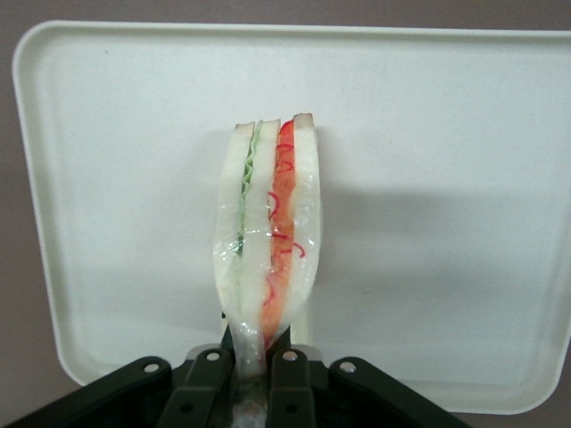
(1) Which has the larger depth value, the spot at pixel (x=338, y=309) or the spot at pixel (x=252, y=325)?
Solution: It would be the spot at pixel (x=338, y=309).
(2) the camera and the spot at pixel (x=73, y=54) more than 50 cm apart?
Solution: No
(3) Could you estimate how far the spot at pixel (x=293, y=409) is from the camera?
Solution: Maybe 8.6 cm.
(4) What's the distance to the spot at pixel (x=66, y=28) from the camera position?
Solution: Depth: 21.7 cm.
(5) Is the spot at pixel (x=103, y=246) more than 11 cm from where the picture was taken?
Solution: Yes
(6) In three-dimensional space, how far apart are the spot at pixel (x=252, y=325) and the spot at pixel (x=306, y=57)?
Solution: I'd say 16.6 cm.
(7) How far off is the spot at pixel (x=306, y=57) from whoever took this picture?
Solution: About 21.6 cm.
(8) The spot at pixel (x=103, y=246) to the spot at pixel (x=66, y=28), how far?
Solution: roughly 14.6 cm
